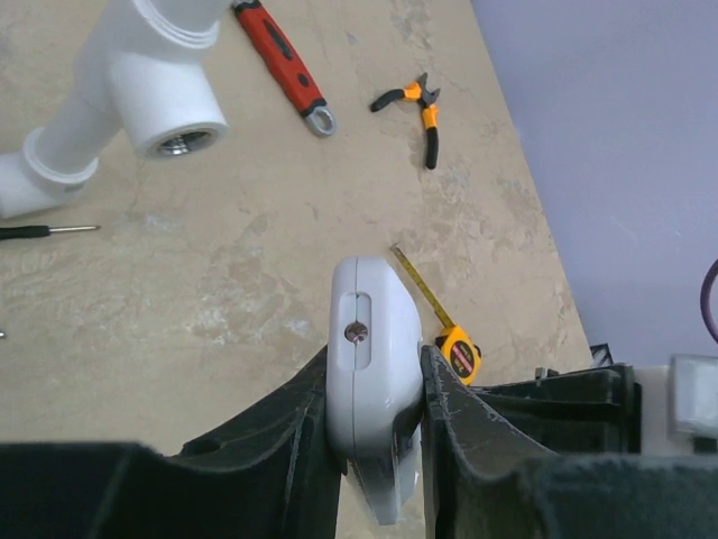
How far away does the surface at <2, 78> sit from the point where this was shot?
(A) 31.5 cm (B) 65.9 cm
(A)
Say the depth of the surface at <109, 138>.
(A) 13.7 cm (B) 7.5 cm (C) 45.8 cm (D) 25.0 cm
(D)
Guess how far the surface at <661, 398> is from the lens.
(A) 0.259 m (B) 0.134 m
(A)
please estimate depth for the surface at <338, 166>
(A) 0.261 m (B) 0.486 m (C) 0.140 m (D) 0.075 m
(B)
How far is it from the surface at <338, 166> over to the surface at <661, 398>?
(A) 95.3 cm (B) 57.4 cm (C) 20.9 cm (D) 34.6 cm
(D)
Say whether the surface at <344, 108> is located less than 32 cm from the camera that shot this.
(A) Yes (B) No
(B)
